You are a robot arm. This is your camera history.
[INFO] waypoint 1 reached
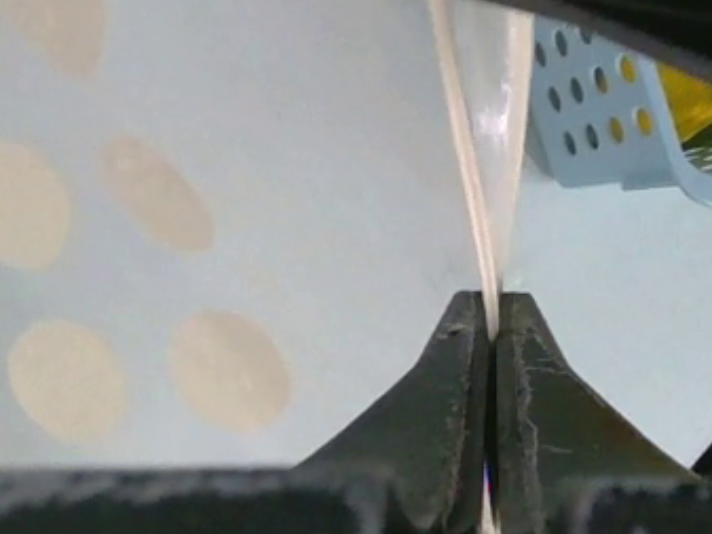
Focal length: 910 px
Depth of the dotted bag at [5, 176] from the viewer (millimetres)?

259 mm.

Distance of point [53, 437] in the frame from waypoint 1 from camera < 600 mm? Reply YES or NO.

YES.

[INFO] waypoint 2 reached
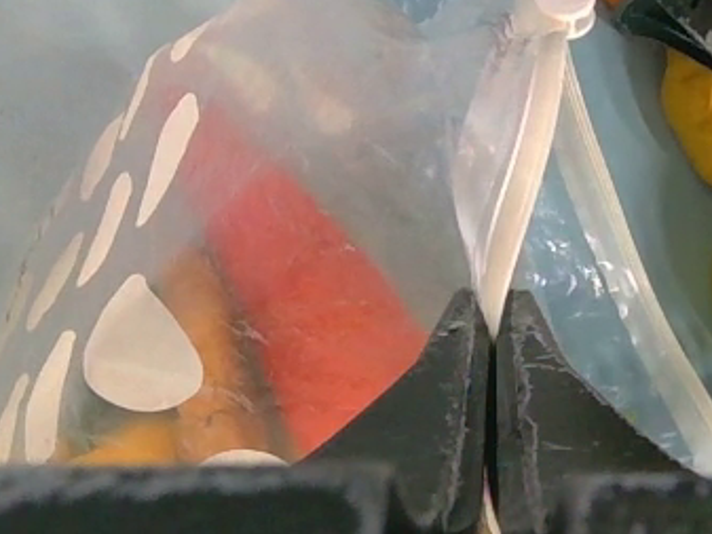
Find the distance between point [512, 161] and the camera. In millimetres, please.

135 mm.

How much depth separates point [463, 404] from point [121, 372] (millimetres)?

112 mm.

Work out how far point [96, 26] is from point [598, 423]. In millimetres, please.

319 mm.

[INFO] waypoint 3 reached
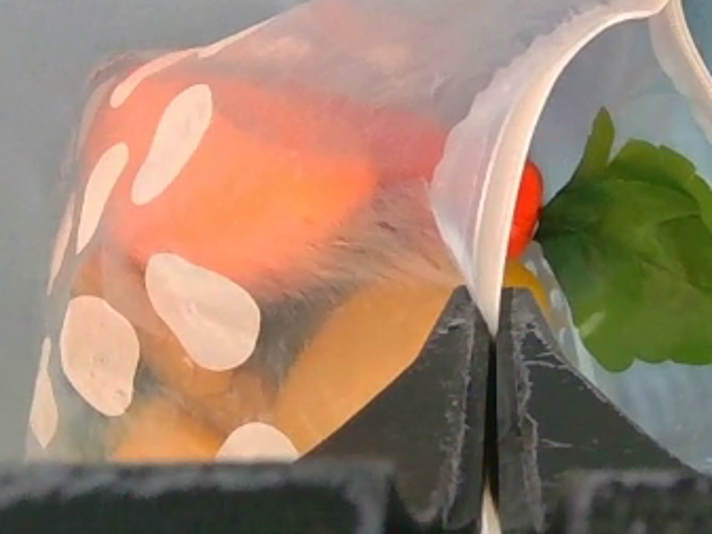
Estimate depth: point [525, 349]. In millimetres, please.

113 mm.

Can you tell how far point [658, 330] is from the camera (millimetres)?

277 mm.

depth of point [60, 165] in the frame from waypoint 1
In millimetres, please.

262 mm.

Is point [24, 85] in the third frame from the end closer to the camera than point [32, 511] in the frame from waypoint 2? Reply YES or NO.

NO.

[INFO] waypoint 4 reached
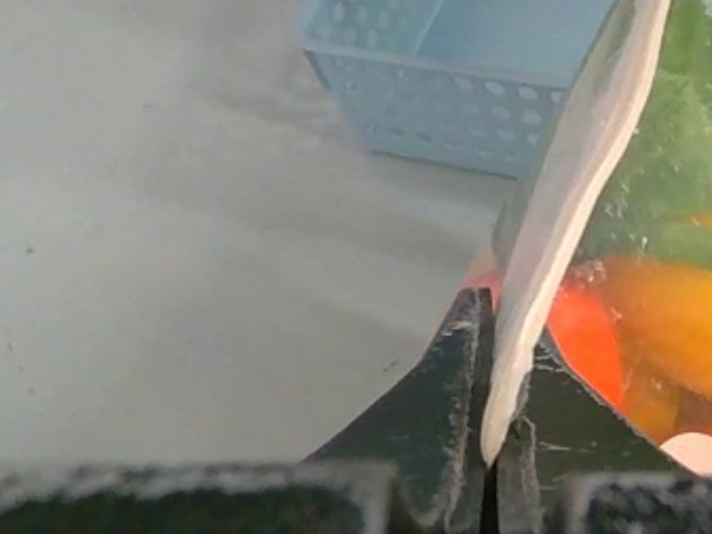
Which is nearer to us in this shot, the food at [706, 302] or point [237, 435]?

The food at [706, 302].

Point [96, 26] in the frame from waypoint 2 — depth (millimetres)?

363 mm.

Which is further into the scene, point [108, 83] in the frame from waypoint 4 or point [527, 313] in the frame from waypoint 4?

Point [108, 83] in the frame from waypoint 4.

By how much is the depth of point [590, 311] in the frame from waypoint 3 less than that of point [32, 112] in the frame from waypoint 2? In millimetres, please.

56 mm.

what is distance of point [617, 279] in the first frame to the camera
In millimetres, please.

309 mm.

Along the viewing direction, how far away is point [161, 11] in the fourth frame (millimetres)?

592 mm.

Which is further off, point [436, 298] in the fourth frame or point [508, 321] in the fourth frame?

Point [436, 298] in the fourth frame.

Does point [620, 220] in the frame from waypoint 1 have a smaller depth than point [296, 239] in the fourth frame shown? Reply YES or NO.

YES.

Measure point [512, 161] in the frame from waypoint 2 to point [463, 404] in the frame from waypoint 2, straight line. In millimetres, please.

50 mm.

